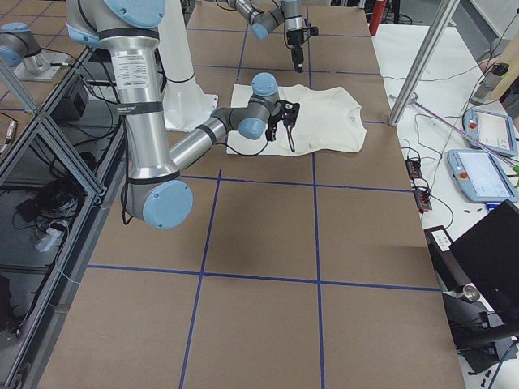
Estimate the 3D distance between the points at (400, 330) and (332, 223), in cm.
40.5
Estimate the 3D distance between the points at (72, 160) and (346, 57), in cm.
176.7
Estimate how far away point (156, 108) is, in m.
0.637
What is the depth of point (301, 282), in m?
1.006
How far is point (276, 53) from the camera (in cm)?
180.1
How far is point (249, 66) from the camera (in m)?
1.724
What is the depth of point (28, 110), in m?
1.505
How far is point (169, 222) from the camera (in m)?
0.682
